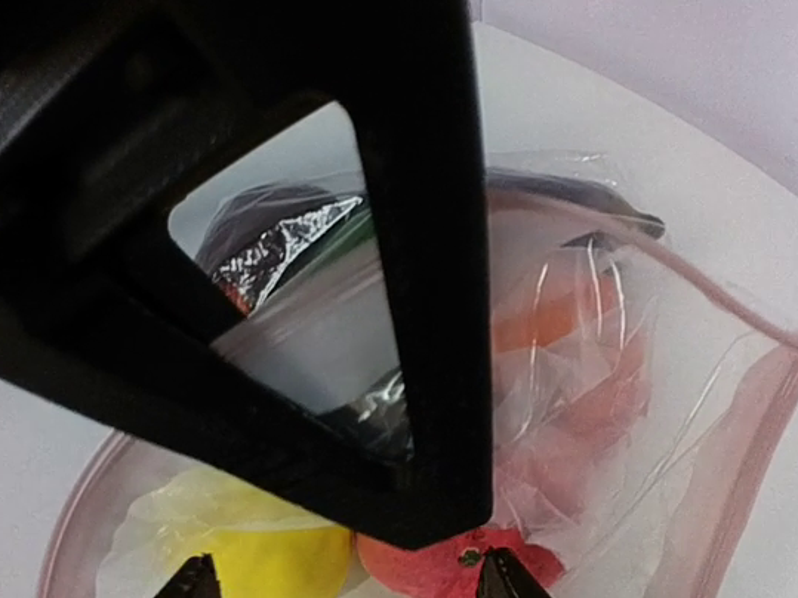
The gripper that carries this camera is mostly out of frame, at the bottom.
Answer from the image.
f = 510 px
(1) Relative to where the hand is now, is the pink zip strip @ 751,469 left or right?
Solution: Right
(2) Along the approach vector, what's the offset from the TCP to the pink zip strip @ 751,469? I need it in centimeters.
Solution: Approx. 6.8 centimeters
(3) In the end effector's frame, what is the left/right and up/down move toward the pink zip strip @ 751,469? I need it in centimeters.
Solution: Right by 19.4 centimeters; down by 5.9 centimeters
